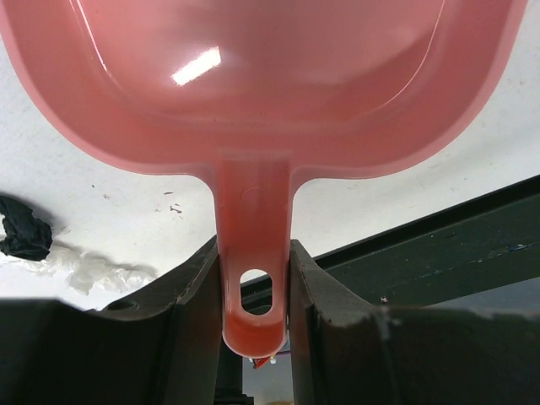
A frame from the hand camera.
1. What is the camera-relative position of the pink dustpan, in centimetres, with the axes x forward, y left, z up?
(12.5, 0.5, 4.1)
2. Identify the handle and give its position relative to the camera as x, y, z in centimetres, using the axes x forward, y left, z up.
(10.8, 0.5, 0.7)
